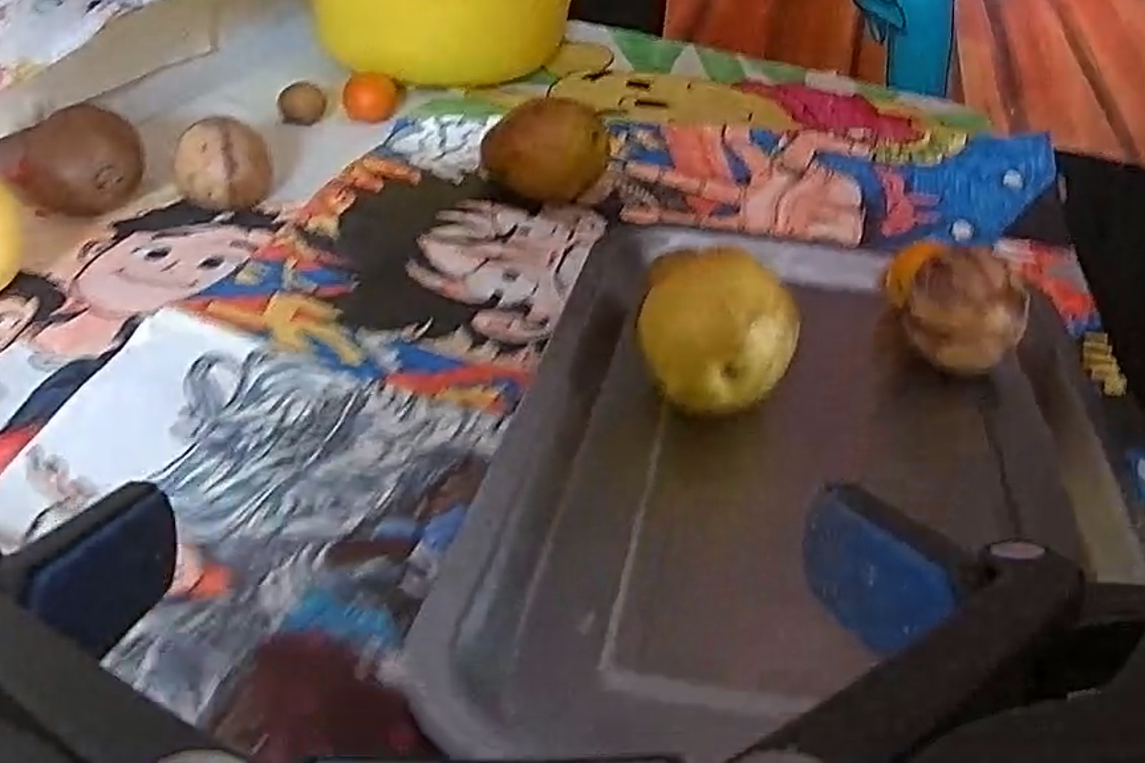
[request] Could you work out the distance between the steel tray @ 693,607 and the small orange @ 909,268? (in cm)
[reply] Estimated: 20.1 centimeters.
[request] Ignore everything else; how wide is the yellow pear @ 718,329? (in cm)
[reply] I'd say 5.4 centimeters.
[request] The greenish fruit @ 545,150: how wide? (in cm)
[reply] The greenish fruit @ 545,150: about 6.5 centimeters.
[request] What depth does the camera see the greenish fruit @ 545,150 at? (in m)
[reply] Close to 0.467 meters.
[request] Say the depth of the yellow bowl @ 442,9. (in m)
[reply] Looks like 0.593 meters.
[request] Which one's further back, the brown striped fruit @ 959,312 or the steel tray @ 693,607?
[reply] My answer is the brown striped fruit.
